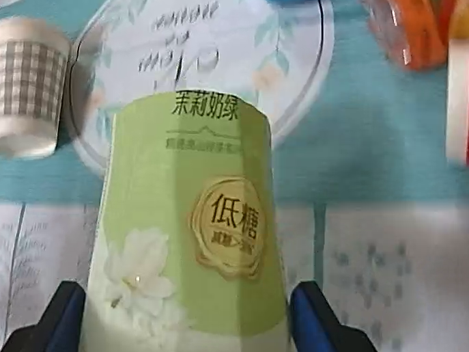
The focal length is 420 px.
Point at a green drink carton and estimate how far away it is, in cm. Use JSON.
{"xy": [184, 336], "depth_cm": 9.3}
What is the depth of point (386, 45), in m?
0.20
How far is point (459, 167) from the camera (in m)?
0.17
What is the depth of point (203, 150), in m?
0.11
